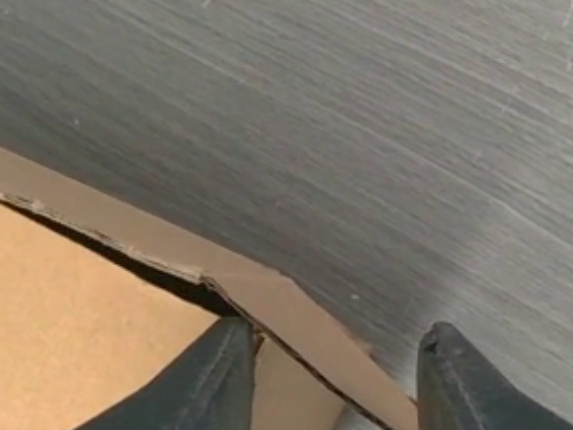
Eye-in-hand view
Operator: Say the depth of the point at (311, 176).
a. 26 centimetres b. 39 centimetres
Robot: b.
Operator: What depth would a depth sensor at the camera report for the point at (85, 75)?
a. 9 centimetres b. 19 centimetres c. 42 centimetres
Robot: c.
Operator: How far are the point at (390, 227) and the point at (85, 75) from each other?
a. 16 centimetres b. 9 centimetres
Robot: a.
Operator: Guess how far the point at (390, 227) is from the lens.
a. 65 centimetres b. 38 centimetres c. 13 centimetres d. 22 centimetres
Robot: b.
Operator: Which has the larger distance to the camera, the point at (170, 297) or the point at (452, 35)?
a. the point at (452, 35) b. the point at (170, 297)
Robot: a.
